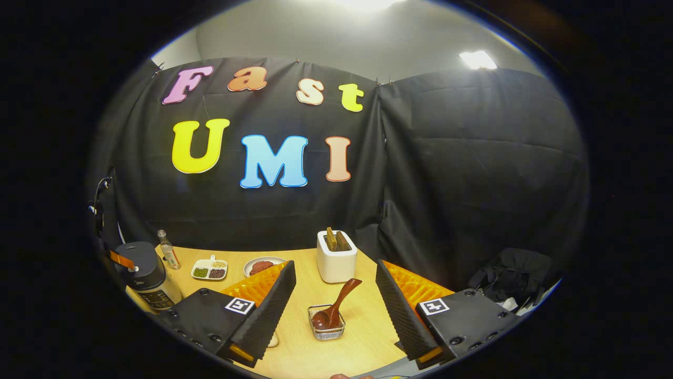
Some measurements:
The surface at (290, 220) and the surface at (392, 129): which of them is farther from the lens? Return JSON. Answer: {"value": "surface at (392, 129)"}
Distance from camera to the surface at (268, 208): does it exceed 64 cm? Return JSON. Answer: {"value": true}
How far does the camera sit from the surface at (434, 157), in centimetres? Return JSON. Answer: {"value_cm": 86.9}
